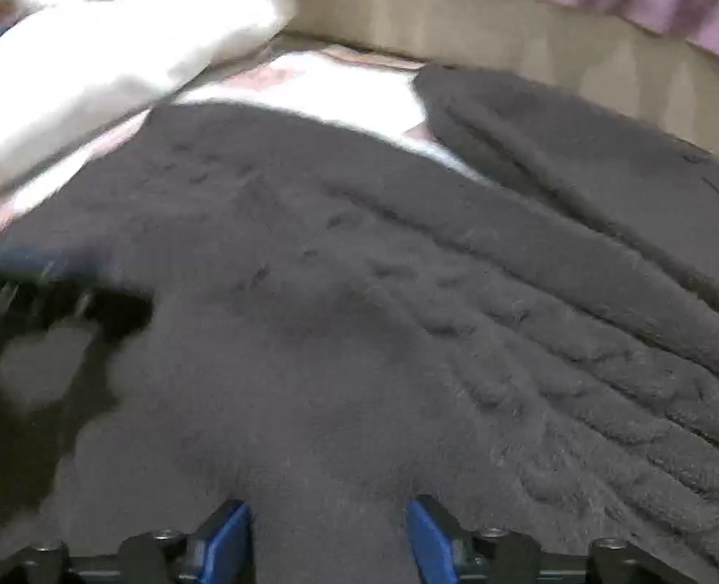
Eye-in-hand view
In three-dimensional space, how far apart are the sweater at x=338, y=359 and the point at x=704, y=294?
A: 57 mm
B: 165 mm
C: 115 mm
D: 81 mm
B

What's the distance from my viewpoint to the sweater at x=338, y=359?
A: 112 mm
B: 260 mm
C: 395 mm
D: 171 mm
D

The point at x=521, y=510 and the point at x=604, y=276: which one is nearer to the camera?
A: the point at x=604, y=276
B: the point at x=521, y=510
B

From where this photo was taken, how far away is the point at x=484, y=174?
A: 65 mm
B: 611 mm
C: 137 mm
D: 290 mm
D

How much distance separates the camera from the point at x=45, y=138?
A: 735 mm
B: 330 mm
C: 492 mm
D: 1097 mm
B

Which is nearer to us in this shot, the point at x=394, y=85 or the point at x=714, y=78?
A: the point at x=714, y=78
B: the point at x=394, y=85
A

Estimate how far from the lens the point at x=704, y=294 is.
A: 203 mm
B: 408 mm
A

